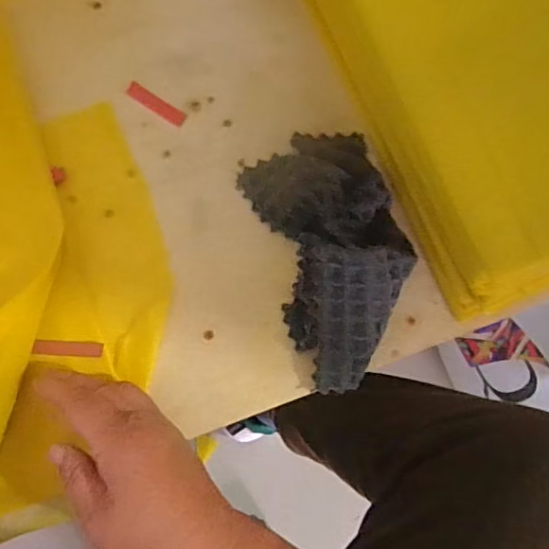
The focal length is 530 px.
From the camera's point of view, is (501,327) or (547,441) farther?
(501,327)

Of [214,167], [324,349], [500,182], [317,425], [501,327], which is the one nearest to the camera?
[500,182]

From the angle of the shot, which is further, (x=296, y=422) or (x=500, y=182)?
(x=296, y=422)

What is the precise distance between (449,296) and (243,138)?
0.177 m

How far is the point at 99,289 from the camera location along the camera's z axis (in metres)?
0.353

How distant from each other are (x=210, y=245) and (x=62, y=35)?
0.617 feet

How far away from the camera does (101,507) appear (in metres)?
0.256

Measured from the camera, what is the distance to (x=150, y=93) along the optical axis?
0.378 meters

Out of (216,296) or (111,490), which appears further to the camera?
(216,296)

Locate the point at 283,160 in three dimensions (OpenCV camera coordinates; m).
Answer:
(0.005, -0.077, 0.367)

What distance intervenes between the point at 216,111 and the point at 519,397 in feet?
1.693

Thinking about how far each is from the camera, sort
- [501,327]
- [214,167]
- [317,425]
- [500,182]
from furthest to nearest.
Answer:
[501,327], [317,425], [214,167], [500,182]

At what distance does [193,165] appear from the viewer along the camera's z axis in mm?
371

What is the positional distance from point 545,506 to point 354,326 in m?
0.207

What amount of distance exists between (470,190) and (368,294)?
3.94 inches

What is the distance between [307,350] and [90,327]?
0.144m

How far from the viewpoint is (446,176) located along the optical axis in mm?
252

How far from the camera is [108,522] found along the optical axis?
25.2 cm

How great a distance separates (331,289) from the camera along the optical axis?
1.073 feet

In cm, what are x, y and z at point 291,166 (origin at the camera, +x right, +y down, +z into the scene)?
(1.0, -7.2, 36.1)

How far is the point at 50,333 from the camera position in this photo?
0.336 m

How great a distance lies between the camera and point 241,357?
0.352 meters

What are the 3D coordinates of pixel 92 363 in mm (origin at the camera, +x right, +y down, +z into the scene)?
(-119, 58, 338)
